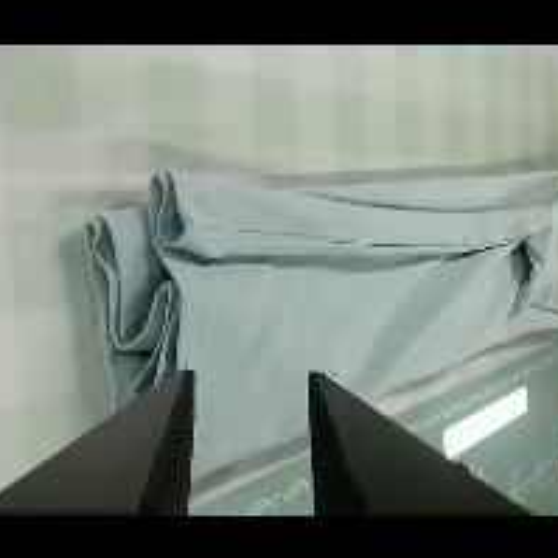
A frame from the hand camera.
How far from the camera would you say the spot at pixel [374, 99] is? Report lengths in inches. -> 19.4 in.
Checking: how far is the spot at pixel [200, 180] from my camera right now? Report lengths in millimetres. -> 353 mm.
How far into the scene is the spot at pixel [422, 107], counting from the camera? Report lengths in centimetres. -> 54.3 cm.
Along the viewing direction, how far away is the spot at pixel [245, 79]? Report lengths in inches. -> 15.4 in.
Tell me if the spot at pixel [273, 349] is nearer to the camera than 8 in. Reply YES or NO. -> NO.
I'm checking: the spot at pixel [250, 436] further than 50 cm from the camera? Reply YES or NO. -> NO.
